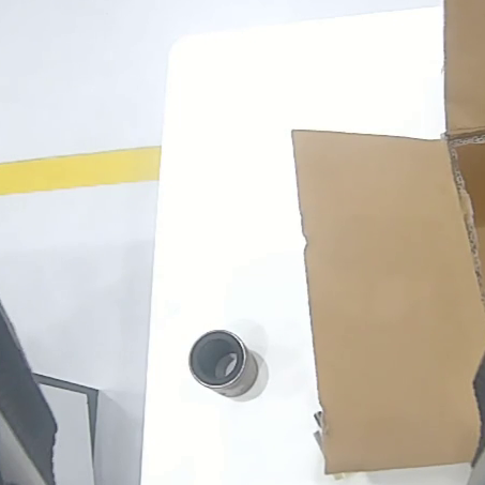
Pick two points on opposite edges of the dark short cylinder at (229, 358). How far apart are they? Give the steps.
Physical span ≈ 5.1 cm
Edges: (202, 386), (244, 344)
Span in pixels = √((244 − 202)² + (386 − 344)²) = 59 px
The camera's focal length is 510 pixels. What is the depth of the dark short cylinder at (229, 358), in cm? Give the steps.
Depth = focal length × physical span / span in pixels = 510 × 5.1 / 59 = 44.1 cm
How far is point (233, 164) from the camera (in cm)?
58.7
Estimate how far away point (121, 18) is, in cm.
150.5
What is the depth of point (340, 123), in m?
0.587
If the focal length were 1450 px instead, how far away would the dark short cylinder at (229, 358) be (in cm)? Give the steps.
Depth = focal length × physical span / span in pixels = 1450 × 5.1 / 59 = 125.3 cm
